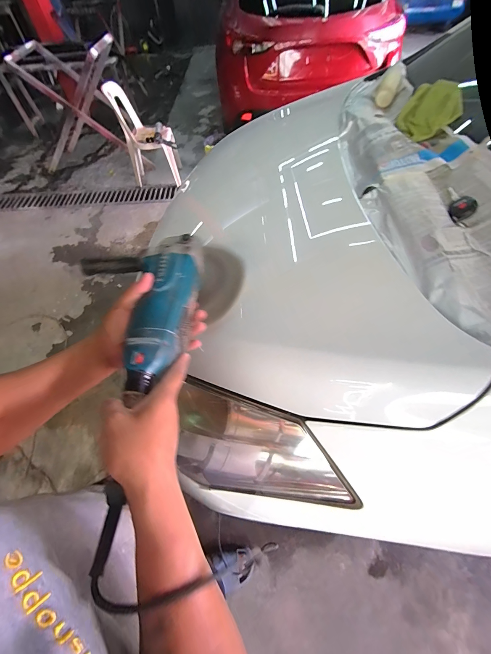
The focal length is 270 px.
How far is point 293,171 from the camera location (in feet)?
5.957

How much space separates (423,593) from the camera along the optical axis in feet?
3.303

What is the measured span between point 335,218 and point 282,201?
14.32 inches

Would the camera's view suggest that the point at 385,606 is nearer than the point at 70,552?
No

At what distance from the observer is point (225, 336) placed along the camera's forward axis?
53.6cm

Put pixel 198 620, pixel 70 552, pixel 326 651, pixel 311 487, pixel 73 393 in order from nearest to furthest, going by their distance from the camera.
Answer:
pixel 198 620 → pixel 70 552 → pixel 73 393 → pixel 311 487 → pixel 326 651

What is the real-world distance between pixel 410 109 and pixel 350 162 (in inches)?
6.94

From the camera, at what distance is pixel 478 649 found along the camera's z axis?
37.07 inches

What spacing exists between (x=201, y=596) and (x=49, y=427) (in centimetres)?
154.0

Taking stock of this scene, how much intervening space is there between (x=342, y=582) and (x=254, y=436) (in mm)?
1004

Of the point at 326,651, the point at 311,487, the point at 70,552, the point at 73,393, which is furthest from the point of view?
the point at 326,651

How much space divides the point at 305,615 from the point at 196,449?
2.950 ft

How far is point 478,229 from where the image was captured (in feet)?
1.577

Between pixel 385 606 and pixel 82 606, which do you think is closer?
pixel 82 606

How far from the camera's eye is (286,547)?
1080 mm

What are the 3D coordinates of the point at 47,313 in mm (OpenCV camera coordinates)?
(-1397, -96, 1924)

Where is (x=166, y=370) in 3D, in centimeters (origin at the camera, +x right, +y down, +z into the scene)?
(-10.2, 5.5, 35.0)

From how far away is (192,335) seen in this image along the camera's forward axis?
0.426m

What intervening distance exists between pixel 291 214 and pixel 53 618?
73.95 inches

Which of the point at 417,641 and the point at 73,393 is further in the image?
the point at 417,641

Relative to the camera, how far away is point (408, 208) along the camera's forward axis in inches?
20.43

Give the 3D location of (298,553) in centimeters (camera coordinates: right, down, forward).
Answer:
(20.7, 88.7, 107.0)

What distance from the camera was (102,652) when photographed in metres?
0.210
